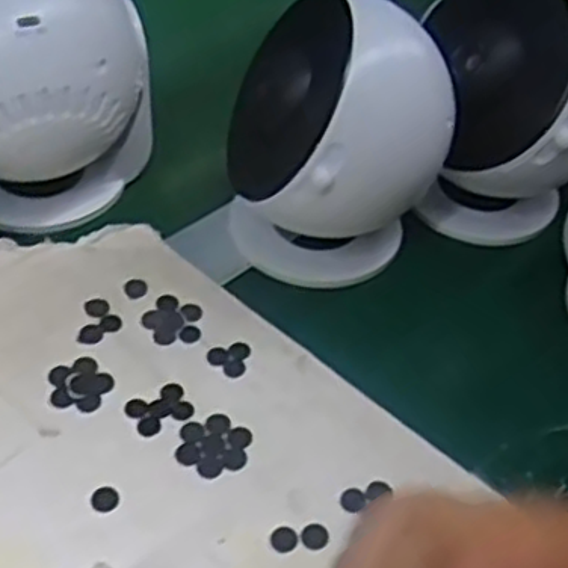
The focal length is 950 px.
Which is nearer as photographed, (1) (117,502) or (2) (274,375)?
(1) (117,502)

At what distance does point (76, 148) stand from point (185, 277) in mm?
76

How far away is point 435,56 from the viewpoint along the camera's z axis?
41.4cm

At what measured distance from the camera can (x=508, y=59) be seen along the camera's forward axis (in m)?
0.44

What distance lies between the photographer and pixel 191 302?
0.44 meters

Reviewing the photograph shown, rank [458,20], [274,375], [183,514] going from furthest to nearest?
[458,20] > [274,375] > [183,514]

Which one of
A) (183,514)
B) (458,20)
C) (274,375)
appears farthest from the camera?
(458,20)

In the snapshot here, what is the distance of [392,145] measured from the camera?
0.40m

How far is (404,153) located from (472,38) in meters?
0.08

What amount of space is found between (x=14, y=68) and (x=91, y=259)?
3.66 inches

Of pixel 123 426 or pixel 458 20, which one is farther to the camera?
pixel 458 20

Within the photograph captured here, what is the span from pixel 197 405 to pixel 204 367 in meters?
0.02

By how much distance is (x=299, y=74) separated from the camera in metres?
0.41

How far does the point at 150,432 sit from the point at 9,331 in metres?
0.08

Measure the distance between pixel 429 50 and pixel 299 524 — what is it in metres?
0.21

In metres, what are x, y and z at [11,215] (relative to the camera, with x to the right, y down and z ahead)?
(-0.137, -0.035, 0.487)

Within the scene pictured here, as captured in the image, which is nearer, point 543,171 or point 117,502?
point 117,502

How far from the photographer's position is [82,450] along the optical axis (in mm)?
376

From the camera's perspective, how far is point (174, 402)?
39.7 centimetres

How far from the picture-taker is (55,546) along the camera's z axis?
0.34 m

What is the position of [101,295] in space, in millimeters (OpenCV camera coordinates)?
(-82, 5, 434)

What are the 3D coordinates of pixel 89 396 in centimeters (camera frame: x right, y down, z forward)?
(-8.0, 4.7, 39.6)

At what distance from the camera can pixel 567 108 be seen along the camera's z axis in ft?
1.38
